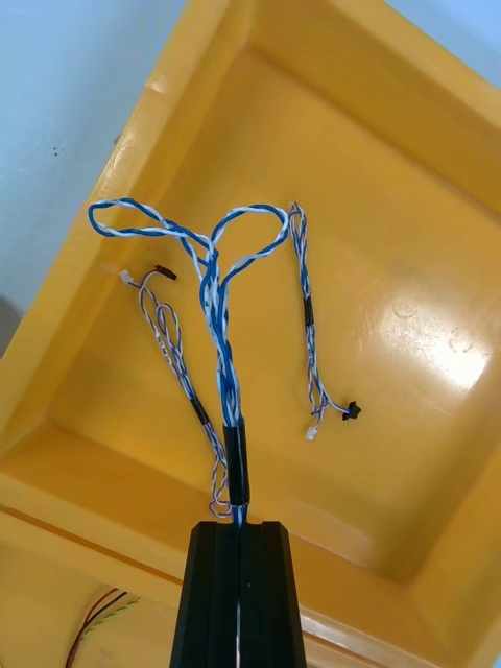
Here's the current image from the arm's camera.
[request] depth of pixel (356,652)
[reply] Somewhere near 246 millimetres.
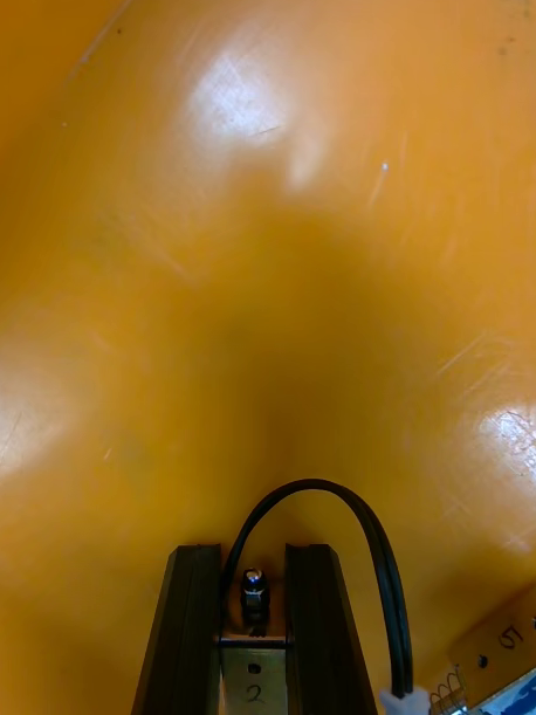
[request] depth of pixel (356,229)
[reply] Somewhere near 82 millimetres.
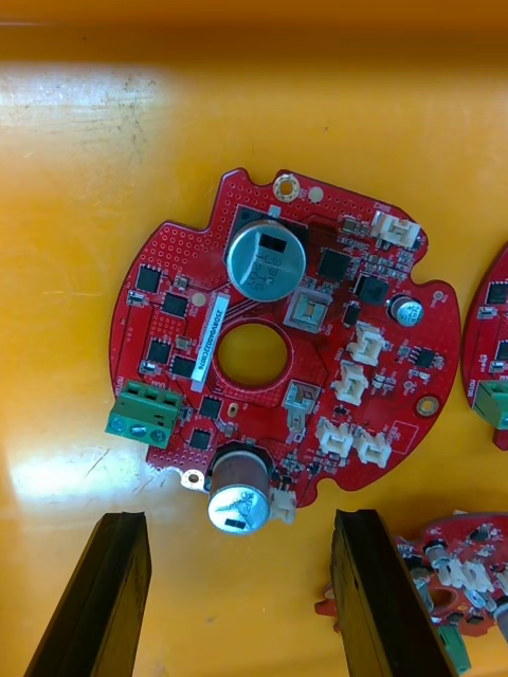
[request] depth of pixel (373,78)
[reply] Somewhere near 94 millimetres.
